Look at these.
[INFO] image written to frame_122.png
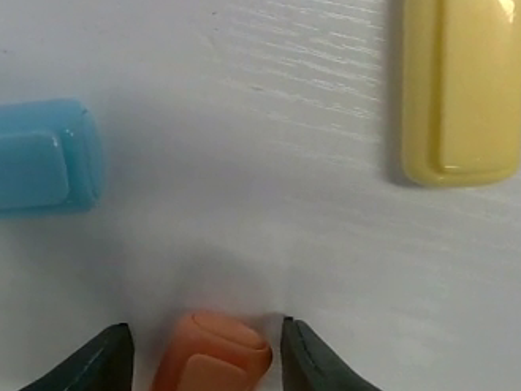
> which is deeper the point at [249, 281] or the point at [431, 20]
The point at [249, 281]
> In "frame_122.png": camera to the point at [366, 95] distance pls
13.5 centimeters
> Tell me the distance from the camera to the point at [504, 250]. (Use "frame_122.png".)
14.4 centimeters
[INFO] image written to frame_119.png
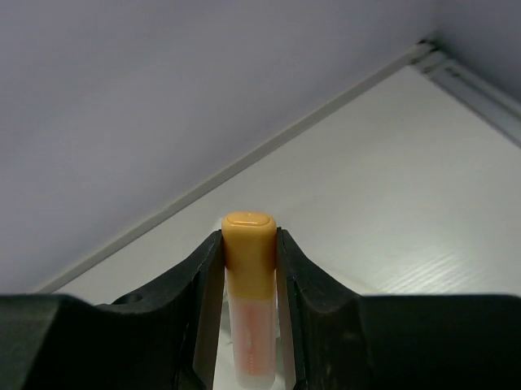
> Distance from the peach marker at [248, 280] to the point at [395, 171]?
33.1 centimeters
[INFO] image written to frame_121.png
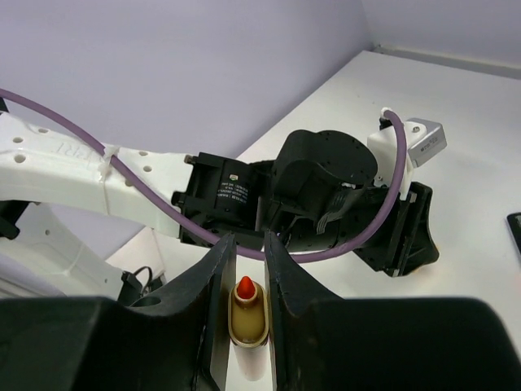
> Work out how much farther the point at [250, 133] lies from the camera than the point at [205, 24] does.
16.5 centimeters
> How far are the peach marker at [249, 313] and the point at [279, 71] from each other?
73.5 centimeters
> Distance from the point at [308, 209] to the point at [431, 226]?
27.1 centimeters
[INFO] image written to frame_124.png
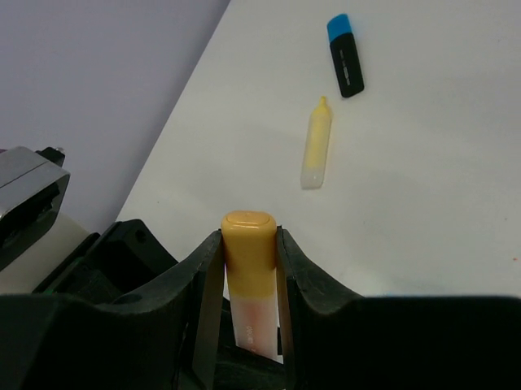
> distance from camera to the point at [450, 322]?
3.2 centimeters
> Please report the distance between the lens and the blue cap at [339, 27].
34.7 centimeters
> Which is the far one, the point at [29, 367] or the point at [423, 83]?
The point at [423, 83]
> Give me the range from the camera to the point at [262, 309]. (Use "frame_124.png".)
15.6 centimeters
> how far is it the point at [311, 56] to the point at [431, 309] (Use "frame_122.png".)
6.4 centimeters
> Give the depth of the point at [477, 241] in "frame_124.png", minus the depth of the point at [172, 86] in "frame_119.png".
-21.1 centimeters
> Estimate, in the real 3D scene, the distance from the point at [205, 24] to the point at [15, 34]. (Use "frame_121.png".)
32.3 centimeters
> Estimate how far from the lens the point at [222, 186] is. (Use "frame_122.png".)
13.9 centimeters
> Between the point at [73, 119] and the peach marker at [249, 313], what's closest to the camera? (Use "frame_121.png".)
The peach marker at [249, 313]
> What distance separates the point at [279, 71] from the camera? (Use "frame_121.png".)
75.8 centimeters
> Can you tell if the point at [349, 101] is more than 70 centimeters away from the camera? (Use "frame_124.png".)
No
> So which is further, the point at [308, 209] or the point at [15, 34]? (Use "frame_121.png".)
The point at [15, 34]
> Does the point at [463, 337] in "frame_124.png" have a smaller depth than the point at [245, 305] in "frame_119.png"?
Yes
